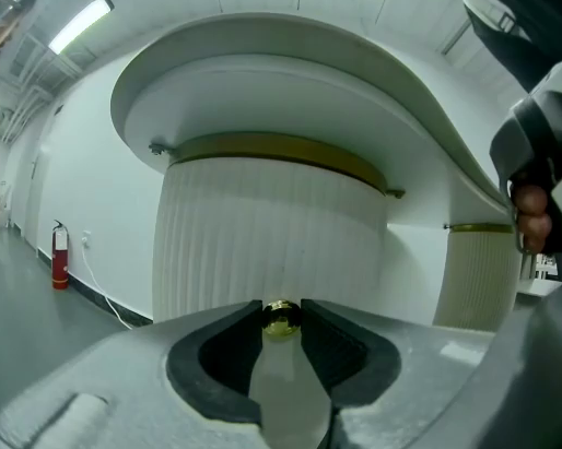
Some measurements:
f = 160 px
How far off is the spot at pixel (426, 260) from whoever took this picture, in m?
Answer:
Around 0.625m.
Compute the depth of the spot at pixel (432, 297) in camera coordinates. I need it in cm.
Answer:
Around 61.5cm.
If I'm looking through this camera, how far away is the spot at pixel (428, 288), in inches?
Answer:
Around 24.3in.
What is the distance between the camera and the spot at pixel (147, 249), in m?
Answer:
Around 0.686m.
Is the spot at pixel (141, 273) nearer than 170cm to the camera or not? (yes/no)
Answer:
Yes.
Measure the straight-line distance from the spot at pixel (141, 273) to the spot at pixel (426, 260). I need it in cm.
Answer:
Around 140.8cm.
